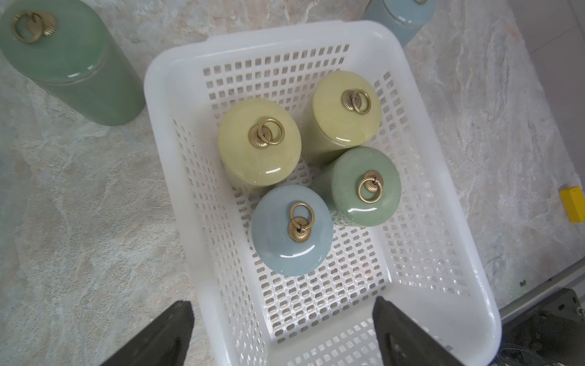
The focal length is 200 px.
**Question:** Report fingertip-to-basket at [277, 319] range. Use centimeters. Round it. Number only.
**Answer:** 19

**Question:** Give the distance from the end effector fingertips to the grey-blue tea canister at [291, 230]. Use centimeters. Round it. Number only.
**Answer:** 9

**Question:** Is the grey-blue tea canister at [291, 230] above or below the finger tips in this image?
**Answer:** above

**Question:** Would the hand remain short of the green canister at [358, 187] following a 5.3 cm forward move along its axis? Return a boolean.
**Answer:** true

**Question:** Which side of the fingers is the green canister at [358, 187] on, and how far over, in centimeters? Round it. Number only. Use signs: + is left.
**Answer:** -7

